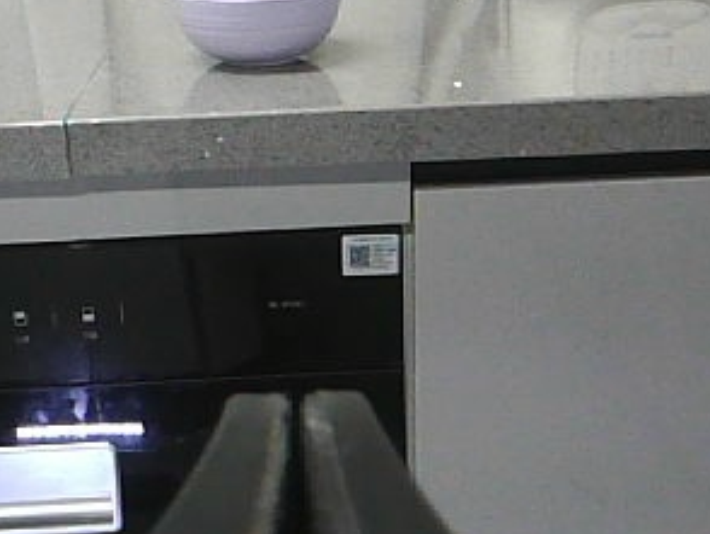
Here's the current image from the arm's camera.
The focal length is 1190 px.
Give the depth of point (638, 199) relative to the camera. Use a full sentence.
Along the camera's viewing axis, point (638, 199) is 82.7 centimetres out.
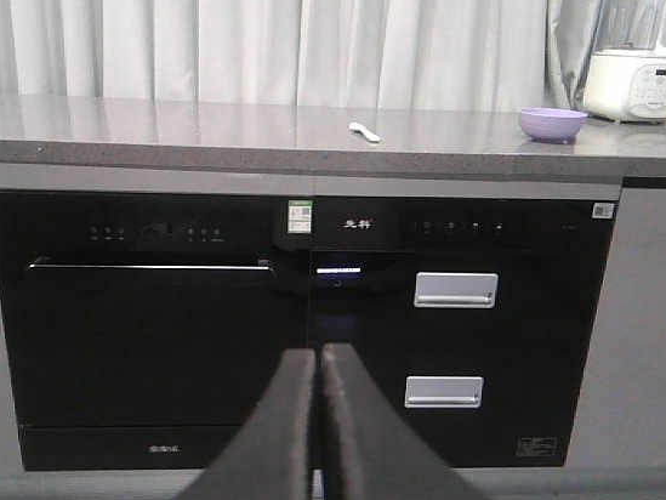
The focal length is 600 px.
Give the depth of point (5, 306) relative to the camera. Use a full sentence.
Along the camera's viewing axis, point (5, 306) is 112.9 centimetres out.
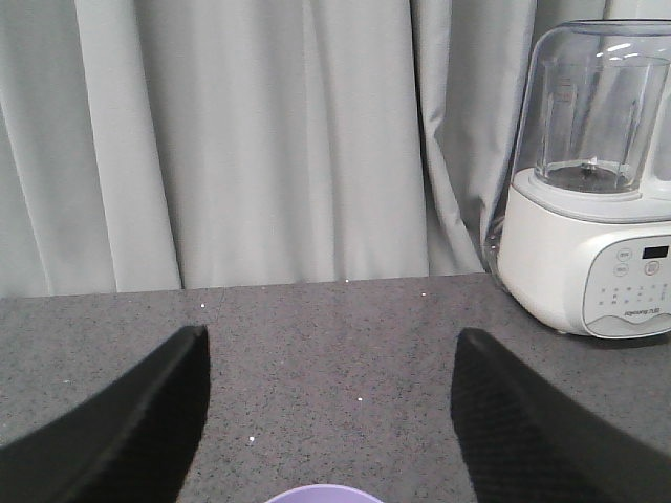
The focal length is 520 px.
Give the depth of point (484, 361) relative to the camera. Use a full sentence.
Along the camera's viewing axis, point (484, 361) is 10.1 centimetres out.
